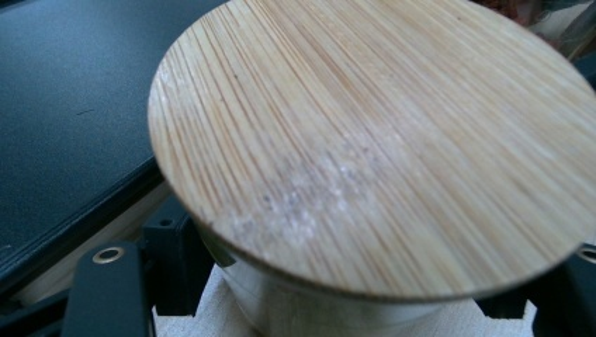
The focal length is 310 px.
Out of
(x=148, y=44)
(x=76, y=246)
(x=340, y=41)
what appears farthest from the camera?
(x=148, y=44)

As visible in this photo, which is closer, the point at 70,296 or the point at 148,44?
the point at 70,296

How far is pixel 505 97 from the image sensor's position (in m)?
0.064

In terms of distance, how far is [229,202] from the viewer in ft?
0.172

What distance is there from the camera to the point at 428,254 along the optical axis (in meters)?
0.046

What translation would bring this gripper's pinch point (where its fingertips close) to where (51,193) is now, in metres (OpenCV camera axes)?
(-0.109, 0.002, 0.009)

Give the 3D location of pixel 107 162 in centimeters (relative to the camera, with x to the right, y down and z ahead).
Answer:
(-8.3, -0.3, 13.2)

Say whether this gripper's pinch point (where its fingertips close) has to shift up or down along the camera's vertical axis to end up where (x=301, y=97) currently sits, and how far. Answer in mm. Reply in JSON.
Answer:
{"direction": "up", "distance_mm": 23}

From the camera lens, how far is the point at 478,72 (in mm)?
69

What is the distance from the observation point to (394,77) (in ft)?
0.225

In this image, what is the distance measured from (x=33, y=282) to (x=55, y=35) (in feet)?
0.496

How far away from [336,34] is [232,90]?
0.032 meters

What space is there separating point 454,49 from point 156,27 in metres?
0.181

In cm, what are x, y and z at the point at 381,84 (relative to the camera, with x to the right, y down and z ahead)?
(1.8, -1.9, 6.7)

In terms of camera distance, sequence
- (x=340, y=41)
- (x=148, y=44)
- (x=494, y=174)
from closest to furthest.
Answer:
(x=494, y=174)
(x=340, y=41)
(x=148, y=44)

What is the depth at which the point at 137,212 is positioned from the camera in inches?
5.03

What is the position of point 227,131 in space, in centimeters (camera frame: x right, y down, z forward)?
(-1.4, -0.8, 6.2)

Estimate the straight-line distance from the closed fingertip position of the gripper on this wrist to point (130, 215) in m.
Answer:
0.082

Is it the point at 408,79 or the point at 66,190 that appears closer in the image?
the point at 408,79

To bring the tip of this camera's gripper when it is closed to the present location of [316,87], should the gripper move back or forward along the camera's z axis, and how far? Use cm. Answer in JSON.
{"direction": "back", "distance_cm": 4.6}

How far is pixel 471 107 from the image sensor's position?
0.206 ft

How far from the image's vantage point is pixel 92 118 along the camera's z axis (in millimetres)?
145

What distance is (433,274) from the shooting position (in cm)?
4.5

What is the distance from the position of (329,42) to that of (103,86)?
137 mm

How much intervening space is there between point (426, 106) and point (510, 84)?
21 mm

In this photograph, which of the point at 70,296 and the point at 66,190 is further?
the point at 66,190

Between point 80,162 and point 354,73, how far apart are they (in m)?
0.125
